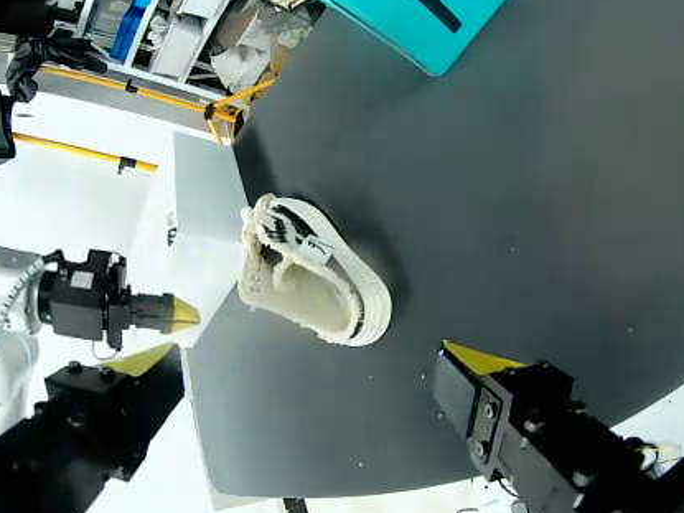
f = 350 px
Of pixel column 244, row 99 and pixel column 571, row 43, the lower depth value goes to pixel column 571, row 43.
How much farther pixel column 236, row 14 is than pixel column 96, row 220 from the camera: 52 cm.
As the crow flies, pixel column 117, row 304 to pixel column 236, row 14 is 251 cm.
